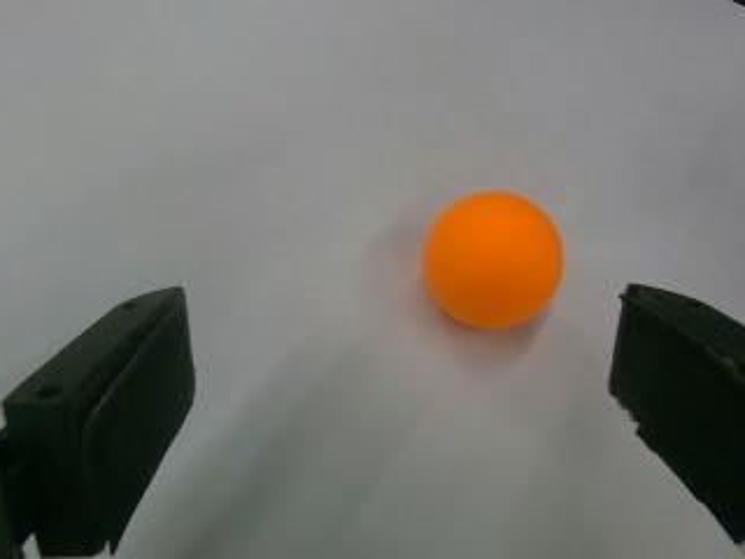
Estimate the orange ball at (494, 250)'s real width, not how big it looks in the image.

3.7 centimetres

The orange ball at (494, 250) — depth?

Somewhere near 13.3 centimetres.

